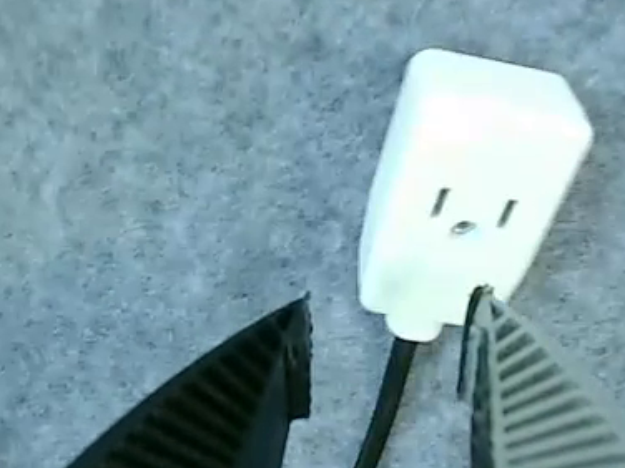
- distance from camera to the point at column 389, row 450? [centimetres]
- Somewhere near 18.8 centimetres.
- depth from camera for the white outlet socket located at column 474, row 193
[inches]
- Approximately 5.0 inches.
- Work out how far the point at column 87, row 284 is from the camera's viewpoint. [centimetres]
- The point at column 87, row 284 sits about 15.9 centimetres away.
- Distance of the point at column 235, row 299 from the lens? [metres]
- Close to 0.162 metres.
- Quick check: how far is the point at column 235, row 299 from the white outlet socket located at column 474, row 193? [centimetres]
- Roughly 6.1 centimetres in a straight line.
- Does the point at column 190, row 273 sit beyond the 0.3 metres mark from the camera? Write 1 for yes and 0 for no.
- 0
